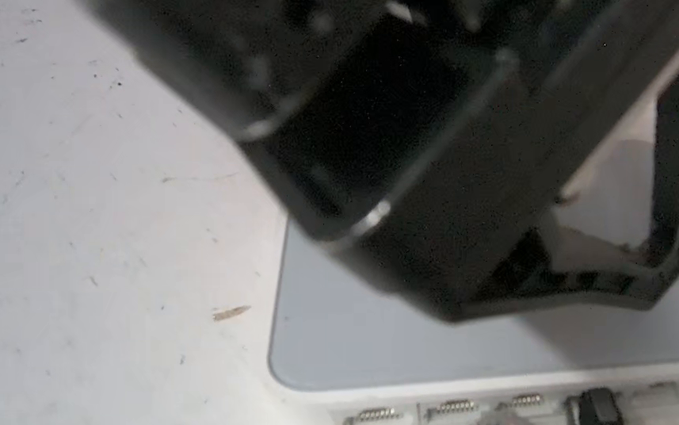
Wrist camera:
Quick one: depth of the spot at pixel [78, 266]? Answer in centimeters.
Approximately 16.2 cm.
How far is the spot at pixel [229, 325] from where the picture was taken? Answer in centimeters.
The depth is 14.2 cm.
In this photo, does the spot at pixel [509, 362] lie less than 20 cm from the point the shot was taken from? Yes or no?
yes
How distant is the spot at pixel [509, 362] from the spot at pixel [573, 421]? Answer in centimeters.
Somewhere around 1.9 cm.
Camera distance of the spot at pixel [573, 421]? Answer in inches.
That's 3.9 in.
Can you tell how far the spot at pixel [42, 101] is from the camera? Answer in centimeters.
I'd say 21.1 cm.
